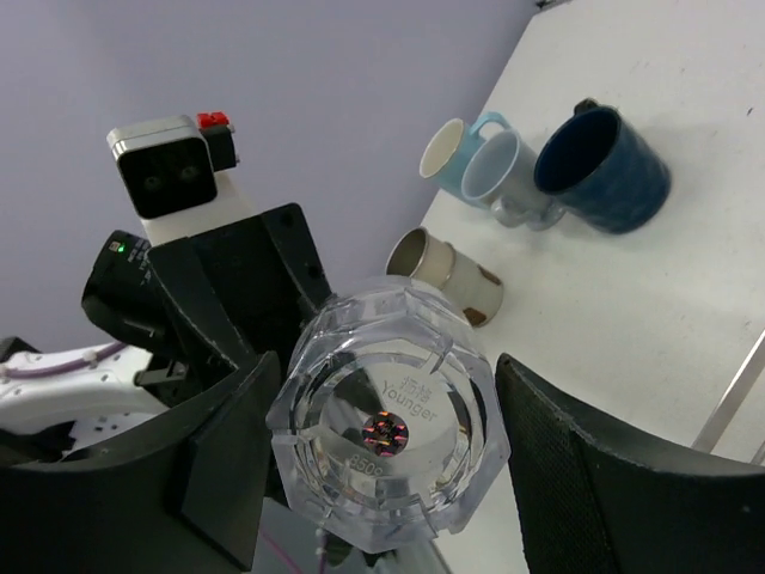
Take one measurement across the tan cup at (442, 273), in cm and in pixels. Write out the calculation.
Actual size ≈ 13.8 cm
Endpoints: (396, 245), (499, 308)
Size in pixels = √((499 − 396)² + (308 − 245)²) = 121 px
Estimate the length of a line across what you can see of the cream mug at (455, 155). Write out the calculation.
Actual size ≈ 9.5 cm
Endpoints: (438, 185), (481, 115)
Size in pixels = √((481 − 438)² + (185 − 115)²) = 82 px
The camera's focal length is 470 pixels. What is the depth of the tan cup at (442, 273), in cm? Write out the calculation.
Distance from the camera = focal length × actual size / size in pixels = 470 × 13.8 / 121 = 53.6 cm
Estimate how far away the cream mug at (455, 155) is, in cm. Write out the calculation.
Distance from the camera = focal length × actual size / size in pixels = 470 × 9.5 / 82 = 54.5 cm
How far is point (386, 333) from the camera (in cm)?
11.9
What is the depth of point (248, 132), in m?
0.711
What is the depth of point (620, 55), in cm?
54.4
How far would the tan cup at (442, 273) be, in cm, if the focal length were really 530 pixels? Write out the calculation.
Distance from the camera = focal length × actual size / size in pixels = 530 × 13.8 / 121 = 60.4 cm
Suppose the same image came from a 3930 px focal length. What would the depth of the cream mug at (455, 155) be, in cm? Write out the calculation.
Distance from the camera = focal length × actual size / size in pixels = 3930 × 9.5 / 82 = 455.3 cm
